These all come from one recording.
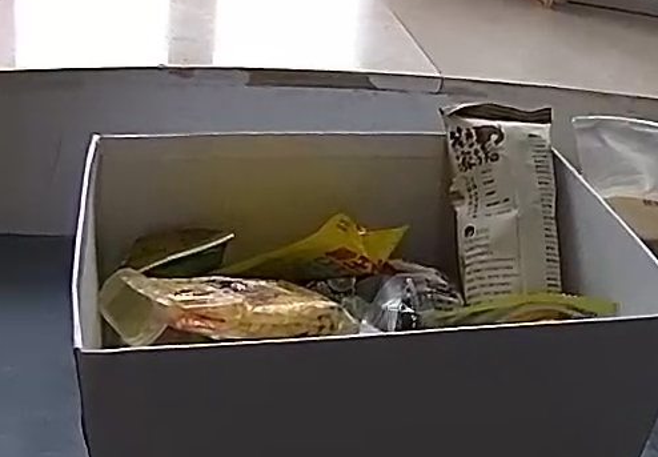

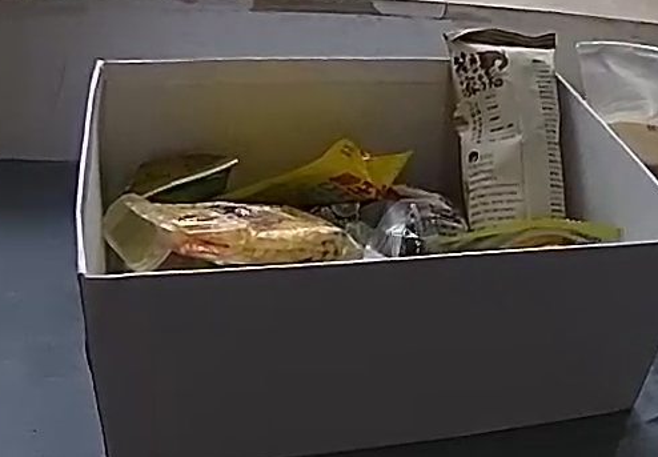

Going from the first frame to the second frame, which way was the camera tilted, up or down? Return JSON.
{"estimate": "down"}
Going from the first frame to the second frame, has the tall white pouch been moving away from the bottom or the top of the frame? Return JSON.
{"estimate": "the bottom"}
